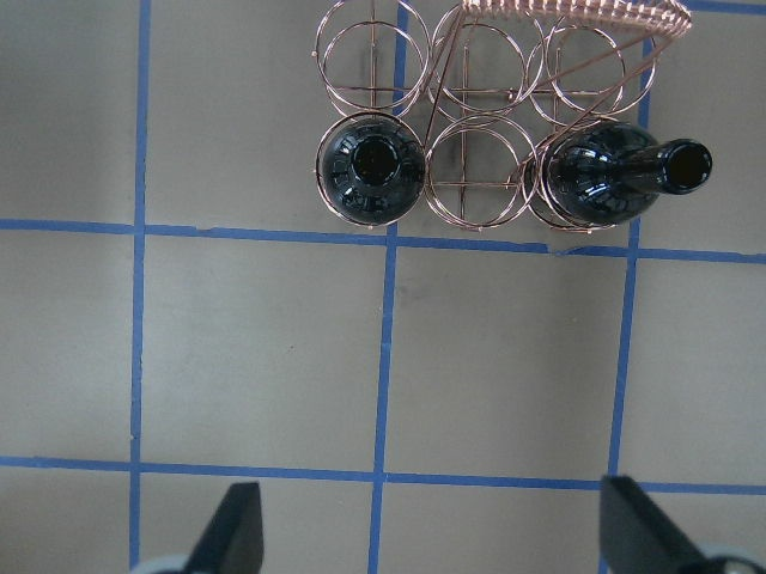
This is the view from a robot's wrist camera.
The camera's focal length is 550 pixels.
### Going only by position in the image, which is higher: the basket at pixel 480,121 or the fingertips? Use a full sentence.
In the image, the basket at pixel 480,121 appears higher than the fingertips.

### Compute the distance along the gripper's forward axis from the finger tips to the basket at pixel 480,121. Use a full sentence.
The fingertips would draw level with the basket at pixel 480,121 after a forward move of 15.4 inches.

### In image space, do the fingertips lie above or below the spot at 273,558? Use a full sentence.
In the photo, the fingertips are above the spot at 273,558.

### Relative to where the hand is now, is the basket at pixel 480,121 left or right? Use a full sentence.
To line up with the basket at pixel 480,121, the gripper must shift right.

